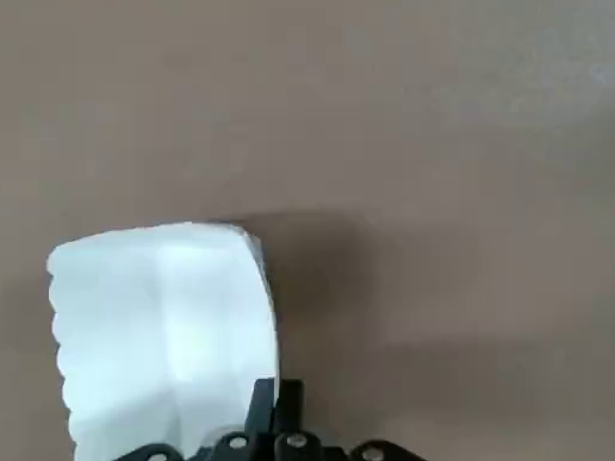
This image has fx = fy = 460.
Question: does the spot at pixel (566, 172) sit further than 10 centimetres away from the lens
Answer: Yep

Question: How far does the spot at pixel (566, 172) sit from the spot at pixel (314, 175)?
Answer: They're about 8.7 centimetres apart.

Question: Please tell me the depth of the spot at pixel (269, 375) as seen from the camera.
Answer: Depth: 16.6 centimetres.

